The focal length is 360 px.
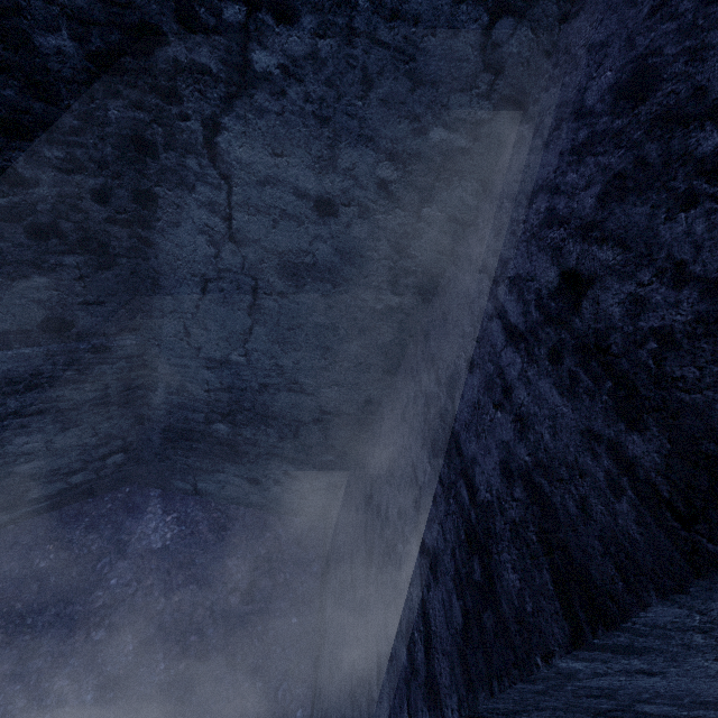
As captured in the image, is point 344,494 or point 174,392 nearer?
point 174,392

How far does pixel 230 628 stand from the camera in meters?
3.69

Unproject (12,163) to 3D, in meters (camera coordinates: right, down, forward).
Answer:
(-2.11, -1.20, 2.19)

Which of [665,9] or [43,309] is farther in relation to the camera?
[43,309]

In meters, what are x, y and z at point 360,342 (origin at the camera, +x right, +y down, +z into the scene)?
(0.02, -0.15, 3.39)

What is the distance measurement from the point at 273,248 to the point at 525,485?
245cm

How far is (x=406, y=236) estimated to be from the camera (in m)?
2.86

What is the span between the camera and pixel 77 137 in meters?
2.29

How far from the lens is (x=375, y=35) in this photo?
7.25 feet

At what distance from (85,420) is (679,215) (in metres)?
4.52

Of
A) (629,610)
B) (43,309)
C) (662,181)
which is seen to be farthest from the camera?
(43,309)

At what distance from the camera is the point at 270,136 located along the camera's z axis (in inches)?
98.1

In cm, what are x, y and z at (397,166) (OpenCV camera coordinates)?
(28, -139, 260)

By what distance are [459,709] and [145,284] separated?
3.46 m

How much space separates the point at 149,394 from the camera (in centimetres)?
374

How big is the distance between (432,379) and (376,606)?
5.51ft

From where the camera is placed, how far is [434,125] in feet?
8.07

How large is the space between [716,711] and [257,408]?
3.60 m

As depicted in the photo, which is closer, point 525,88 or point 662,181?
point 662,181

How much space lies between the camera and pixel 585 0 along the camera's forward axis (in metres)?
2.02

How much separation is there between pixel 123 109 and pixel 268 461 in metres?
3.49

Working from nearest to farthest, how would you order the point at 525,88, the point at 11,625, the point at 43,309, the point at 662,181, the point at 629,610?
the point at 629,610
the point at 662,181
the point at 525,88
the point at 43,309
the point at 11,625

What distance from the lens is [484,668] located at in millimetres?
1428
